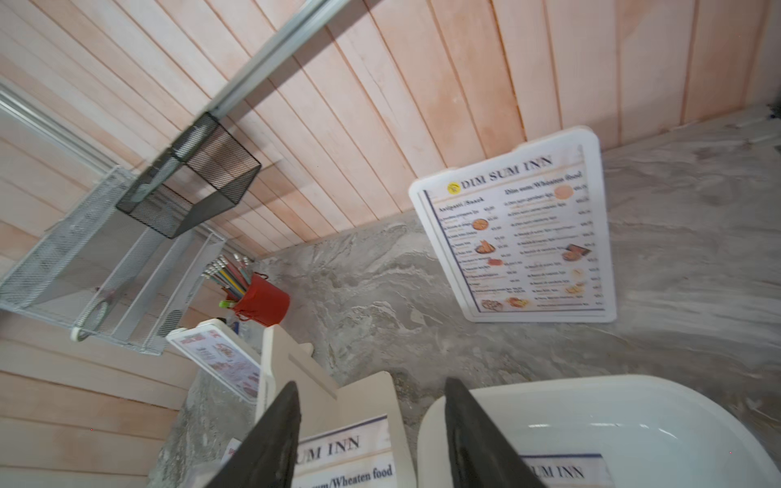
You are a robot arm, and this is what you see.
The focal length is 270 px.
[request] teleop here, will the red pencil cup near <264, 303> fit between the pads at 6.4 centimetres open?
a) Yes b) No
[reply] b
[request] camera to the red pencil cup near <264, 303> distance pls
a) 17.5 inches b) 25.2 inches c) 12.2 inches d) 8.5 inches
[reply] b
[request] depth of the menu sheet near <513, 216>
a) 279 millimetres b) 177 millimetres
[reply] a
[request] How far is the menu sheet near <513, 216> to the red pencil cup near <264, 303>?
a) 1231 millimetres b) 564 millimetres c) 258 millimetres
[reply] b
